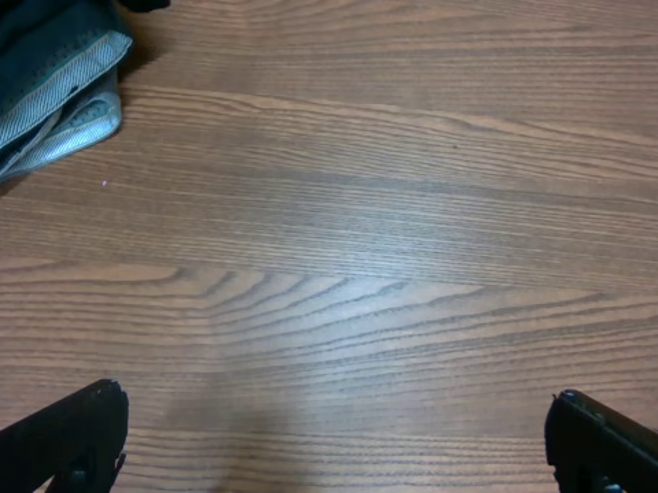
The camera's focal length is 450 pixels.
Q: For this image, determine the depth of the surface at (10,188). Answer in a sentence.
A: The distance from the camera to the surface at (10,188) comes out to 36.0 cm.
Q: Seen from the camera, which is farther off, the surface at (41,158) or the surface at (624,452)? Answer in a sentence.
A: Between the surface at (624,452) and the surface at (41,158), the one that lies farther from the camera is the surface at (41,158).
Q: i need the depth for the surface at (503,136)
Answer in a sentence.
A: The surface at (503,136) lies at roughly 41.4 cm from the camera.
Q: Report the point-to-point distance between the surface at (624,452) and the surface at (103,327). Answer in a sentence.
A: Between the surface at (624,452) and the surface at (103,327), the distance is 34.9 cm.
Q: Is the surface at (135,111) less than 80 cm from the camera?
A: yep
